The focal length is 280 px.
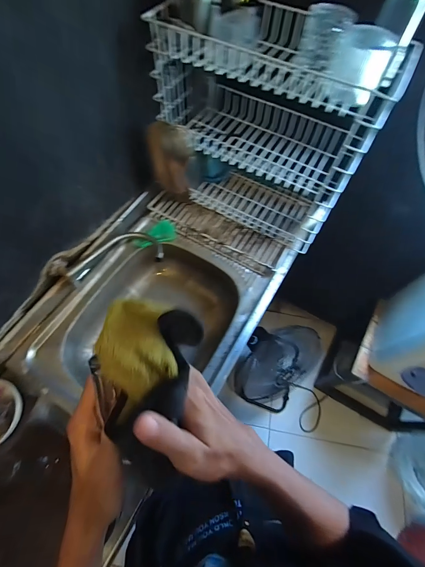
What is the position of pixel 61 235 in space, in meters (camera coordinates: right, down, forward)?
(-0.379, -0.120, 0.694)

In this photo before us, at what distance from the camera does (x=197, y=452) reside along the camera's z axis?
8.19 inches

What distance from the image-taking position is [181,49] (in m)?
0.537

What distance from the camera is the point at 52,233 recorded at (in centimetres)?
67.5

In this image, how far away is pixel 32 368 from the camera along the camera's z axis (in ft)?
2.250

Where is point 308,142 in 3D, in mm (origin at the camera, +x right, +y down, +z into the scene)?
(264, -389, 761)

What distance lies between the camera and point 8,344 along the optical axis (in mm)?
654

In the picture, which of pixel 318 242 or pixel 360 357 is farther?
pixel 318 242

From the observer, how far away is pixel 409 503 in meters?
1.199

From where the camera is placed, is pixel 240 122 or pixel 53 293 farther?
pixel 240 122

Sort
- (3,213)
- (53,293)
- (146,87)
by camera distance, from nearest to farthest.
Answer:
(3,213), (146,87), (53,293)

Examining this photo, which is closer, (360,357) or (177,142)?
(177,142)

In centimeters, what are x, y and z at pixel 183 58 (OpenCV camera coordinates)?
(-5.8, -44.9, 55.0)

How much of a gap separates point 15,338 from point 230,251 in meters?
0.599

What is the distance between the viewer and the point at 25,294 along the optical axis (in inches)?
26.94

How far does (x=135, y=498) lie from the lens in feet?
1.955

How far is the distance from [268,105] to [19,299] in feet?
2.691

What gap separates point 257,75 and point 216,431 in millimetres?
596

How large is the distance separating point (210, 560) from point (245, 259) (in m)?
0.640

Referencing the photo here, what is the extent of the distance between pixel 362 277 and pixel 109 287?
101.2 cm

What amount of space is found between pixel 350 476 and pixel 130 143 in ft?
5.194

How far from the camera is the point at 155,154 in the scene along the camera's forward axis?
735 mm

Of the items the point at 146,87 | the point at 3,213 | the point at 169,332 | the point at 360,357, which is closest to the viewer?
the point at 169,332
